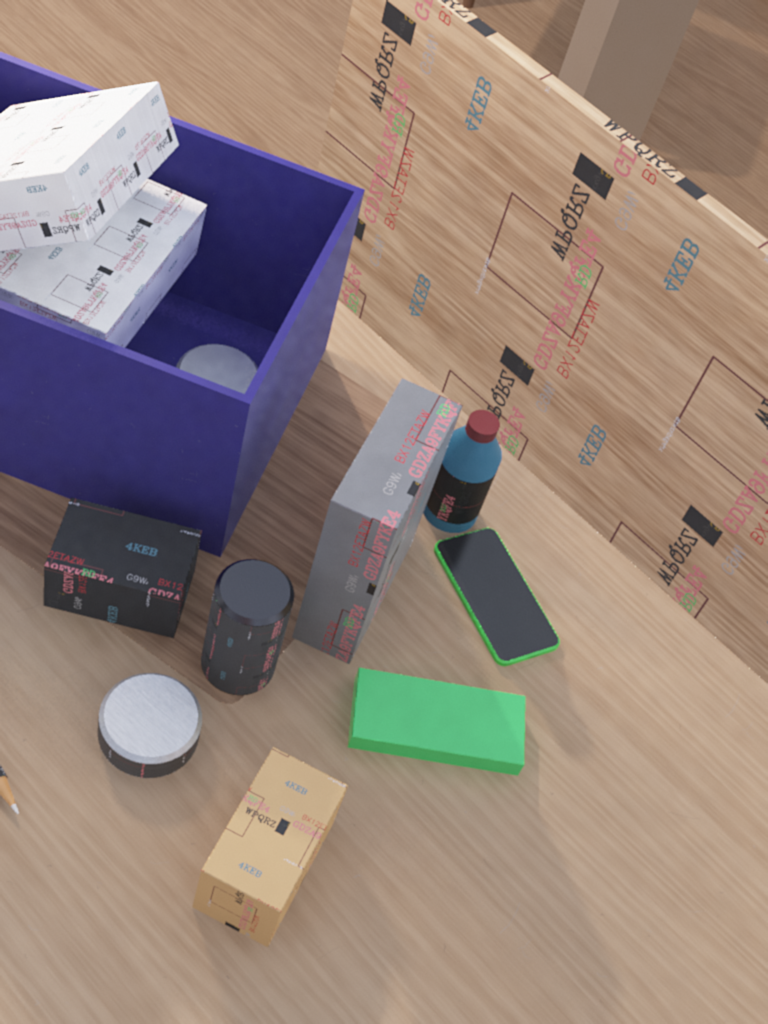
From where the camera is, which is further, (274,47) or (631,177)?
(274,47)

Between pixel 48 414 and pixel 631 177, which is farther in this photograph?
pixel 631 177

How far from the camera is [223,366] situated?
143.6 cm

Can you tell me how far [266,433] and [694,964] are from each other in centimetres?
59.4

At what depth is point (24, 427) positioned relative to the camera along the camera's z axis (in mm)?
1290

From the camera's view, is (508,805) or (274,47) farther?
(274,47)

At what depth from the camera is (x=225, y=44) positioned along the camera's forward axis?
3.240m

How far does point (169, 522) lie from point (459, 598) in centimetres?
28.7

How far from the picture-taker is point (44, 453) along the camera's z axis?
1.309 metres

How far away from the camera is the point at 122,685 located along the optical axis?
1.206m

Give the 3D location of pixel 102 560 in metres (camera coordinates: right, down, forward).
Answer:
(-0.242, 0.042, 1.240)

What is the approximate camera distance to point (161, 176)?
4.643 feet

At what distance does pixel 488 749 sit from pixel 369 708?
4.31 inches

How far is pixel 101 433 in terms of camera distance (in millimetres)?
1262

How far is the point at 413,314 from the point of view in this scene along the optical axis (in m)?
1.951

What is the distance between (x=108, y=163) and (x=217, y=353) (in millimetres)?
265

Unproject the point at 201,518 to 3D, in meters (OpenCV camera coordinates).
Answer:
(-0.166, 0.006, 1.308)
